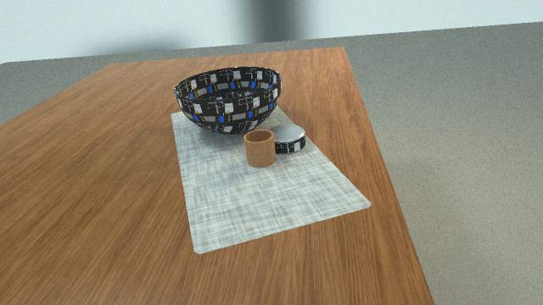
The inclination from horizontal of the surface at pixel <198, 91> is 73°.
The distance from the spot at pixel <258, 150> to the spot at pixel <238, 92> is 0.332 m.
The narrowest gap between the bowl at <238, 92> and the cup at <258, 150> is 0.055 m.
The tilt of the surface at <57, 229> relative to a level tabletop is 0°.
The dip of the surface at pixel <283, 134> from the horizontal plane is 0°.
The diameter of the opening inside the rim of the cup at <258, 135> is 0.053 m.
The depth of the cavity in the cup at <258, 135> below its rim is 0.052 m.
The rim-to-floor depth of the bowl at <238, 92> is 0.114 m.
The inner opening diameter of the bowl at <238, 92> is 0.246 m.
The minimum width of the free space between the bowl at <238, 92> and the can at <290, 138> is 0.035 m.
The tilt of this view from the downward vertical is 62°.
